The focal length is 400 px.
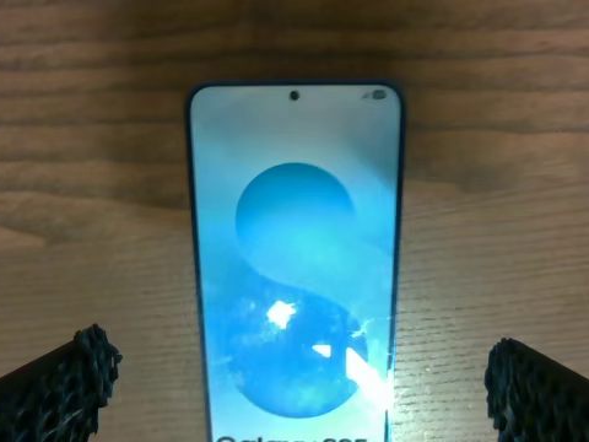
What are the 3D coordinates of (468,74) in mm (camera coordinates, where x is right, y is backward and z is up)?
(61, -139, 52)

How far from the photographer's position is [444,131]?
0.470 ft

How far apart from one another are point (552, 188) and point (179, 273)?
14.6 centimetres

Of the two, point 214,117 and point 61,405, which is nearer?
point 61,405

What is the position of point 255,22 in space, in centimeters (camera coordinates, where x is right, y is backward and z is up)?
(-1.3, -13.7, 6.8)

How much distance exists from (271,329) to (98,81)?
0.361 feet

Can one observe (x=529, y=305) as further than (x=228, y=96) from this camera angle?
Yes

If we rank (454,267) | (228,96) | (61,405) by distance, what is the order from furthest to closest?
(454,267)
(228,96)
(61,405)

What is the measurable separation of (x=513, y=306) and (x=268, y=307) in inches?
3.84

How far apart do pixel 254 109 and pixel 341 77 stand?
0.109ft

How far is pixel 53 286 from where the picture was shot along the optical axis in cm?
15.9

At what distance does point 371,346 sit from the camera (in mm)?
153

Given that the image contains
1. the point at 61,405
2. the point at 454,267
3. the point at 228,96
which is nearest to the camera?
the point at 61,405

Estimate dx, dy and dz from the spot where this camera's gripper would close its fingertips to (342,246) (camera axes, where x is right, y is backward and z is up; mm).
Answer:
(17, -49, 25)

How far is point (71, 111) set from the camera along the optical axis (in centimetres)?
14.5

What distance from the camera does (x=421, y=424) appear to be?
0.169 m

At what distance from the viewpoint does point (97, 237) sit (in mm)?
155

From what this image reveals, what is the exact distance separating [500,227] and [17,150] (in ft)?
0.601

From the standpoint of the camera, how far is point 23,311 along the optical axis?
0.162m

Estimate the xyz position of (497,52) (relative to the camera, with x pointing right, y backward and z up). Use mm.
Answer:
(71, -137, 59)

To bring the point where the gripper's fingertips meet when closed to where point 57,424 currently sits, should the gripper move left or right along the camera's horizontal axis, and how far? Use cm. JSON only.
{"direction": "left", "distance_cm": 4.9}

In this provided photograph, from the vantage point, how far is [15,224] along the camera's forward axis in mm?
154

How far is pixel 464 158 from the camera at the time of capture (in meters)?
0.145

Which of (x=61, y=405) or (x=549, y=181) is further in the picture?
(x=549, y=181)

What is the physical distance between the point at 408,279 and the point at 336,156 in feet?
0.187

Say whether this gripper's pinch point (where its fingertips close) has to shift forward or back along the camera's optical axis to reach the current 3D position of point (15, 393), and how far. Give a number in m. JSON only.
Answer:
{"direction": "back", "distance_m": 0.027}

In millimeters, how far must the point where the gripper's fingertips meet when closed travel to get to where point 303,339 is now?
58
